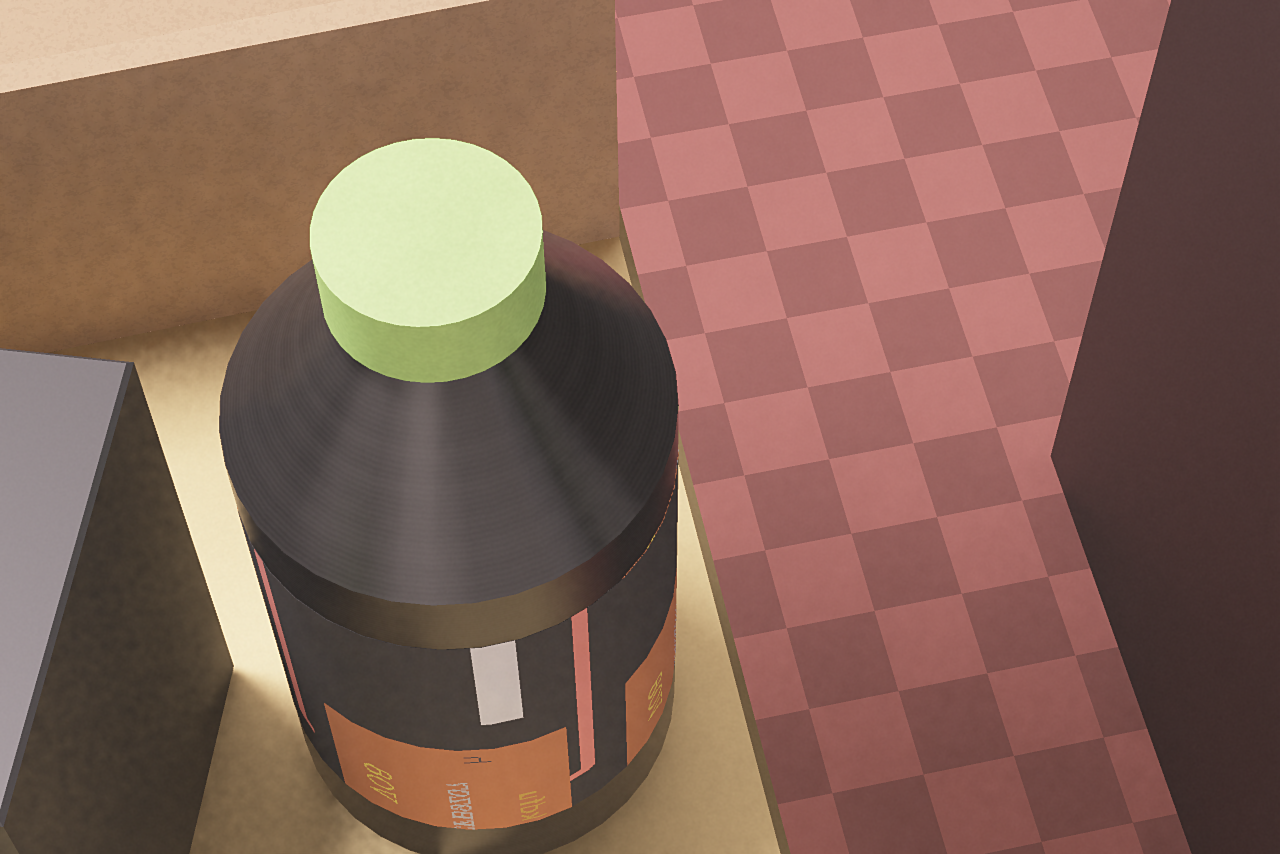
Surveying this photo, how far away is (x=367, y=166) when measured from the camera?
323mm

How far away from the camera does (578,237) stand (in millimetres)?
481

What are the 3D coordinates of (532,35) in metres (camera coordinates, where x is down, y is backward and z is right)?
(-0.068, -0.428, -0.019)

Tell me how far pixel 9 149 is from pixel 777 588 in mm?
1056

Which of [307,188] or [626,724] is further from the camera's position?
[307,188]

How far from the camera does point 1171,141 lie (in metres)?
1.180

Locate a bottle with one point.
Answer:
[461, 506]

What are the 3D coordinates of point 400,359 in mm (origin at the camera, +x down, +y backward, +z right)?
(-9, -317, -31)

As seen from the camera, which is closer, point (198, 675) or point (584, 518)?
point (584, 518)

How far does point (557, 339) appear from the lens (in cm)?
33.2

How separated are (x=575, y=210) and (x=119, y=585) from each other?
0.148 m

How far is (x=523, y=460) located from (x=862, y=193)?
128.9cm

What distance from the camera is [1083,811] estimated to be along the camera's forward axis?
1374 millimetres

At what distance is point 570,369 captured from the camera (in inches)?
13.13

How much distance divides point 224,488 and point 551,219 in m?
0.081

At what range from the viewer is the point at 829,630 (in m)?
1.434

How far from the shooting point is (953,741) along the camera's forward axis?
1397 mm

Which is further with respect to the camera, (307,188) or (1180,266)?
(1180,266)
